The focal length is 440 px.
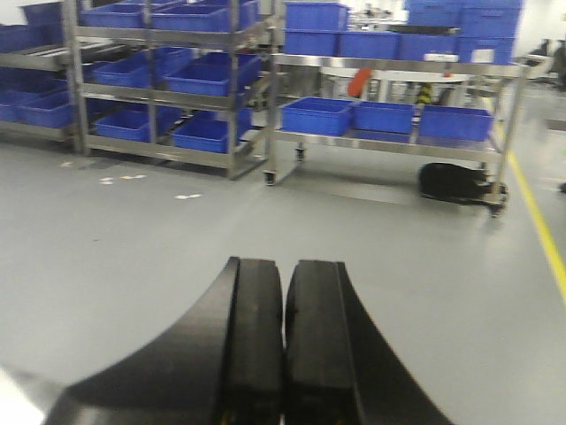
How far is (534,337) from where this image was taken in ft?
5.122

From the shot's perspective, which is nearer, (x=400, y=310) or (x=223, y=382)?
(x=223, y=382)

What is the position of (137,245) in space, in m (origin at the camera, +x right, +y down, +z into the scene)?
(-0.650, 0.252, 2.111)

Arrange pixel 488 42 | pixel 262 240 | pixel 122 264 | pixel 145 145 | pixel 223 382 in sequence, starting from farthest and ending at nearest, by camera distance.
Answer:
pixel 145 145 > pixel 488 42 > pixel 262 240 > pixel 122 264 > pixel 223 382

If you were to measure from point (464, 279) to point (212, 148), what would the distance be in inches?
72.33

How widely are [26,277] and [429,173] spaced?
240.7cm

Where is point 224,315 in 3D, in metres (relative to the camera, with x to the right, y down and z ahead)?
(-0.010, 0.025, 0.090)

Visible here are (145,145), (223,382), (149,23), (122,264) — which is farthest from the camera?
(145,145)

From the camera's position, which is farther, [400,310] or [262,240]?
[262,240]

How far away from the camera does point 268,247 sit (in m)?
2.136

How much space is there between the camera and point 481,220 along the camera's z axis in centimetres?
254.0

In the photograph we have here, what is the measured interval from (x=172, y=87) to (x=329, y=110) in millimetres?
1132

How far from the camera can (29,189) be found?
2721 mm

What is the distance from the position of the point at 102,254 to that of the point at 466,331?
5.114ft

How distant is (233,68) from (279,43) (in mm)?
513

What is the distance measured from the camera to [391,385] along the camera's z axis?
7.3 cm

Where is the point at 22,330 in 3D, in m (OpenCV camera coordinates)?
(-0.853, 0.469, 1.502)

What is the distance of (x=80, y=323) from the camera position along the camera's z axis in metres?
1.550

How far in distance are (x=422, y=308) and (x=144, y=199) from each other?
170.8cm

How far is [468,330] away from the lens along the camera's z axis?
1.586 meters

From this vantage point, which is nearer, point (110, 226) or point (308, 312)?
point (308, 312)

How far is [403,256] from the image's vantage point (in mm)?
2099

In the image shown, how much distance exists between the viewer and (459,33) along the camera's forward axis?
2.553 m
